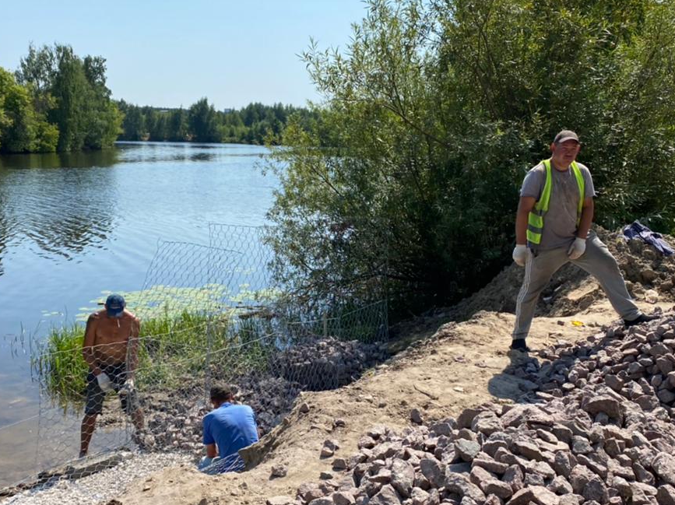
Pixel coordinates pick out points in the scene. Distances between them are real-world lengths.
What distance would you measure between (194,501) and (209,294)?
10.3 meters

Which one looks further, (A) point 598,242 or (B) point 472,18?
(B) point 472,18

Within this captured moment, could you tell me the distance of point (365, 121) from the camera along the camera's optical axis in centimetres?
1187

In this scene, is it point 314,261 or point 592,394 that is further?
point 314,261

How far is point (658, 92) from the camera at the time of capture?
36.3ft

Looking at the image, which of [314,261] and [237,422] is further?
[314,261]

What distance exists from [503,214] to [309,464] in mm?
6516

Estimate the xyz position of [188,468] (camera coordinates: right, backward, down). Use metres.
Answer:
(-1.17, -5.57, 1.68)

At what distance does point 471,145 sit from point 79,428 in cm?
664

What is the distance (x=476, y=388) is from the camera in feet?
20.2

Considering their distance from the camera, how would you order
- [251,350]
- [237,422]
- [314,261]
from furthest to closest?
[314,261] → [251,350] → [237,422]

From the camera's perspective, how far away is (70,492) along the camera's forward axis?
21.5ft

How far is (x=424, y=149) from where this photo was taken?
450 inches

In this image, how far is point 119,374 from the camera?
27.6 ft

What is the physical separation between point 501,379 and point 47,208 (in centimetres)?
2751

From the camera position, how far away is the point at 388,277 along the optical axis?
40.8 feet

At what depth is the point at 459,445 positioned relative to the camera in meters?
3.97

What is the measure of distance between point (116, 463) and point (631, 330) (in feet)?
17.1

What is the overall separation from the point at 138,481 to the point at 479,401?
280cm

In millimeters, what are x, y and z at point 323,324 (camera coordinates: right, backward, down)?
(-204, -10511, 1059)

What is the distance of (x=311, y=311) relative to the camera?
11.8 metres

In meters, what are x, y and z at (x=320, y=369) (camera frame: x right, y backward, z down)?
(-0.22, -9.23, 1.51)

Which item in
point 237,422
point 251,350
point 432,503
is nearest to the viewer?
point 432,503
